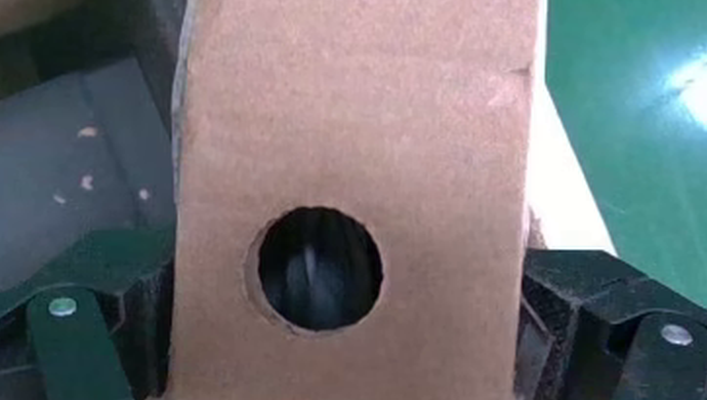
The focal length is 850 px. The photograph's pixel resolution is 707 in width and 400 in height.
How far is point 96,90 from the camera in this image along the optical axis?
566mm

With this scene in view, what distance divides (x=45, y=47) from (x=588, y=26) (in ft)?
1.42

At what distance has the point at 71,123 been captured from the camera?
1.889 ft

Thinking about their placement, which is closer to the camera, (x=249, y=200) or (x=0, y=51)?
(x=249, y=200)

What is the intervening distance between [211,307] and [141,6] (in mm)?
437

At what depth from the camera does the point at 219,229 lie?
12.0cm

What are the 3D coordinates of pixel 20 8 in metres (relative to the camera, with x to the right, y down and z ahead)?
(-0.212, -0.121, 0.519)

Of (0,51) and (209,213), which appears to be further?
(0,51)

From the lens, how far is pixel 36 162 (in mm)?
567

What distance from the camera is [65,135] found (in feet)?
1.89

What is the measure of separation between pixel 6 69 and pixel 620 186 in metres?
0.50

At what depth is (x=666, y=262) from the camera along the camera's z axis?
762 millimetres

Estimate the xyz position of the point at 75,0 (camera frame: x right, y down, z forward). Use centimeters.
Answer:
(-19.2, -13.7, 56.8)

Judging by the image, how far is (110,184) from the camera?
0.59 m

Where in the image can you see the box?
[368,51]

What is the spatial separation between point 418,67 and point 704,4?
0.72 m

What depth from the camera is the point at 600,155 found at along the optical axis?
0.73 meters
